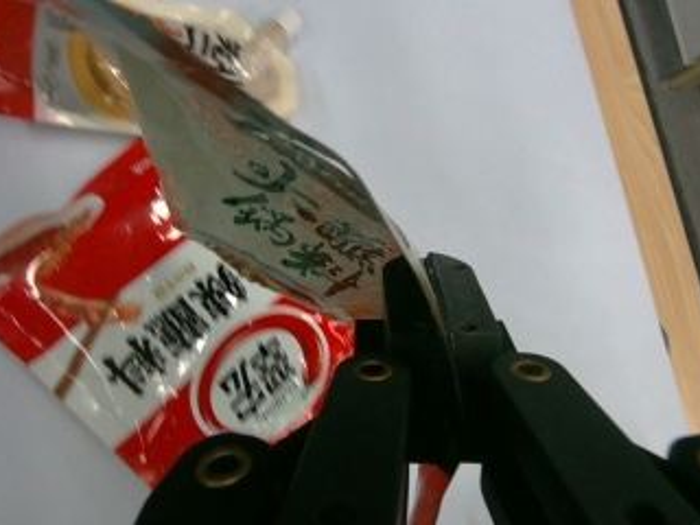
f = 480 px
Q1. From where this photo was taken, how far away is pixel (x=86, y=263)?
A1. About 25.3 centimetres.

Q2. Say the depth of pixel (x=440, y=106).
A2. About 35.2 centimetres.

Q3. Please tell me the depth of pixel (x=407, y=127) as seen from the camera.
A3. About 34.1 centimetres.

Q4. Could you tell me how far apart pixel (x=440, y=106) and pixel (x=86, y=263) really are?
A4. About 25.5 centimetres.

